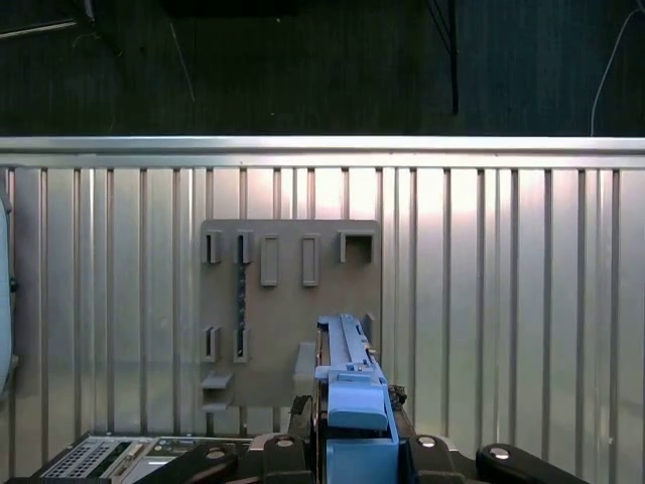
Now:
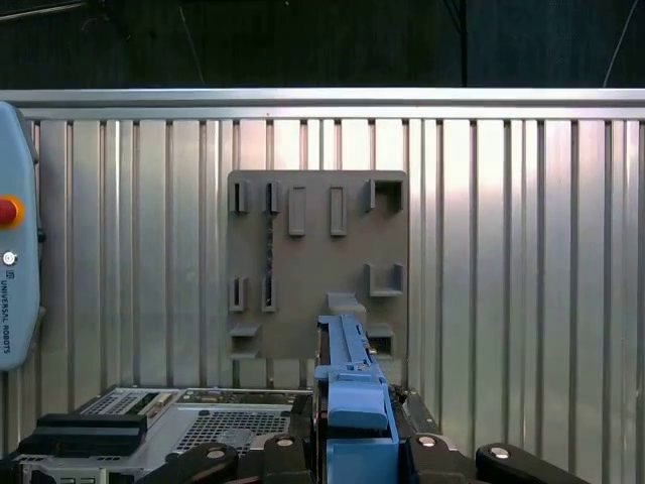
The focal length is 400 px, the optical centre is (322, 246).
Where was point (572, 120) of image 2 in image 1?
[546, 169]
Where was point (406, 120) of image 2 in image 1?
[380, 169]
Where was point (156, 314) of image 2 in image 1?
[130, 361]
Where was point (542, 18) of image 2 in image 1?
[533, 36]
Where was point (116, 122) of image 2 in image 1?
[90, 169]
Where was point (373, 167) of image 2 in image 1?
[346, 217]
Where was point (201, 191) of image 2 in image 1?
[174, 239]
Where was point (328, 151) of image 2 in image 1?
[301, 200]
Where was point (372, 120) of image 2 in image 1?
[345, 169]
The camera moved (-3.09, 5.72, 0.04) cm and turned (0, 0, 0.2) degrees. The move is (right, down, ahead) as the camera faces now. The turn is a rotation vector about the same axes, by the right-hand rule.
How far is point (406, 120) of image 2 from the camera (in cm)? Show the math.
Match in image 1: (380, 169)
Lens distortion: small
Without the rotation = (380, 169) rotated by (0, 0, -0.2) degrees = (380, 169)
Shift in y = 169 - 120 = 49 px
Pixels from centre = 169 - 246 = -77 px
Depth = (focal length × move down - pixels from centre × move ahead) / shift = (400 × 5.72 - (-77) × 0.04) / 49 = (2288 - (-3.08)) / 49 = 2291.08 / 49 = 46.8 cm
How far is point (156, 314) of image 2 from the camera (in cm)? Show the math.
Match in image 1: (130, 361)
Lens distortion: small
Without the rotation = (130, 361) rotated by (0, 0, -0.2) degrees = (130, 362)
Shift in y = 362 - 314 = 48 px
Pixels from centre = 362 - 246 = 116 px
Depth = (focal length × move down - pixels from centre × move ahead) / shift = (400 × 5.72 - 116 × 0.04) / 48 = (2288 - 4.64) / 48 = 2283.36 / 48 = 47.6 cm
